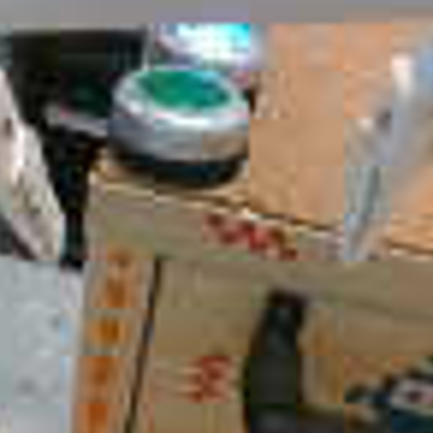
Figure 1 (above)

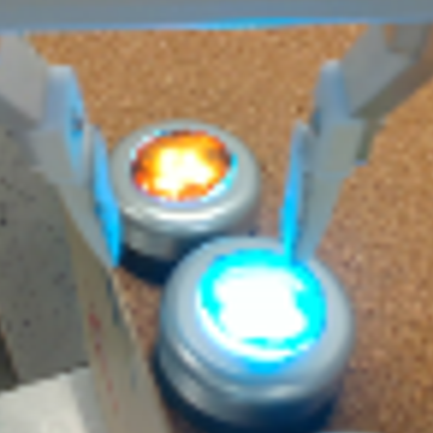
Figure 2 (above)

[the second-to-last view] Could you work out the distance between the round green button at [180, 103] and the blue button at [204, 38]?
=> The distance is about 3.0 inches.
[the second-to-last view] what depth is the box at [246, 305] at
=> Depth: 13.5 inches.
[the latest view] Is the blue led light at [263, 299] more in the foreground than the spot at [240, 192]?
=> yes
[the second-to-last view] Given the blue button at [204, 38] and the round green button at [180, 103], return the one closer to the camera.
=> Looks like the round green button.
